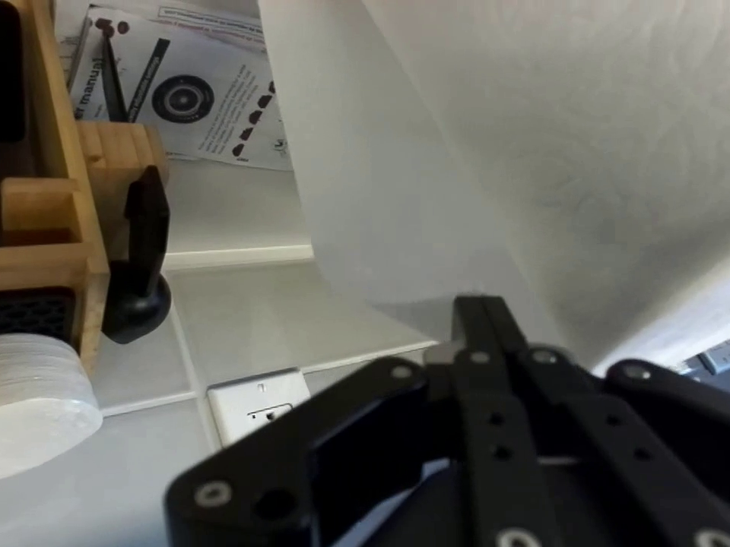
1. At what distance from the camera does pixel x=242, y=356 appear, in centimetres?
39.8
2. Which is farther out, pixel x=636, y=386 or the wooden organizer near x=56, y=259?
wooden organizer near x=56, y=259
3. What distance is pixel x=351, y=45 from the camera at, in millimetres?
181
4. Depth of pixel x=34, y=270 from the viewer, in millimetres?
229
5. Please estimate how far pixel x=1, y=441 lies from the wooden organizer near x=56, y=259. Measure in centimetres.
8.3
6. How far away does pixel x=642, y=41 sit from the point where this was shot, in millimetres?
131
